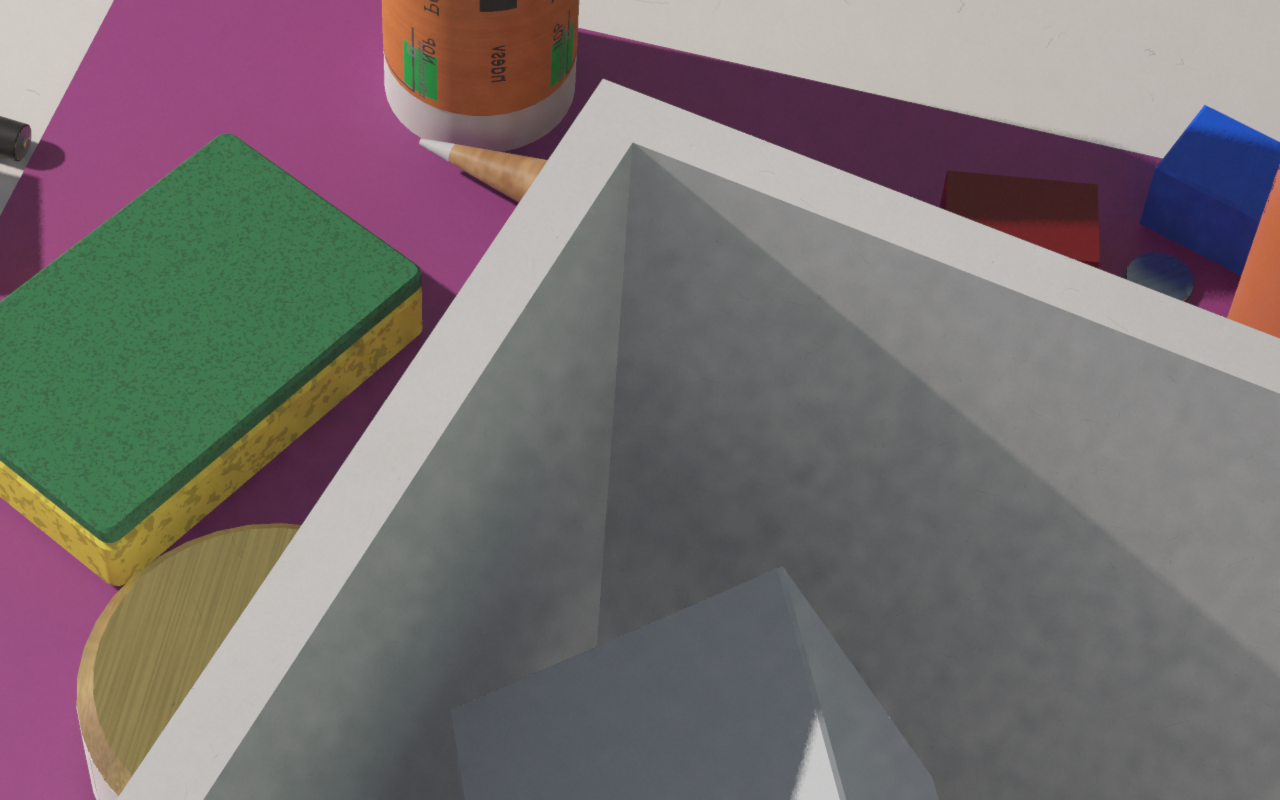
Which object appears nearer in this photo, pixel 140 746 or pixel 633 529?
pixel 633 529

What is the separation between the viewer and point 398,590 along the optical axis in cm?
46.0

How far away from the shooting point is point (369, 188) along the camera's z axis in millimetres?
769

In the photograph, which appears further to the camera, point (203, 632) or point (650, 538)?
point (203, 632)

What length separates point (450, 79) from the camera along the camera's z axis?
75.6 centimetres

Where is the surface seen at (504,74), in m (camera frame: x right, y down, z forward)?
(-0.036, -0.086, 0.755)

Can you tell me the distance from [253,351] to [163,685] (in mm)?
102

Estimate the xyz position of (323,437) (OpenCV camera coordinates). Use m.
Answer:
(-0.079, 0.009, 0.719)

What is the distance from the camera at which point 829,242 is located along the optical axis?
0.484 m

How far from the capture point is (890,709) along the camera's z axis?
0.583 meters

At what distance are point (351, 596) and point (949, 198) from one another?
348mm

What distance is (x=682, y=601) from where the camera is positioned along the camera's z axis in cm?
58.8

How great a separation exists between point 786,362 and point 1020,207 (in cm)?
25.2

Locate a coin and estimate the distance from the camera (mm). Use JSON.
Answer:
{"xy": [1162, 275], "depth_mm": 762}

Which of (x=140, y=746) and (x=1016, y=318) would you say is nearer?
(x=1016, y=318)

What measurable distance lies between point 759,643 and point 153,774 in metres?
0.113

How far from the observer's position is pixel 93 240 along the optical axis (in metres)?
0.720

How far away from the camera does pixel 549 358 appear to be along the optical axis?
0.491 metres
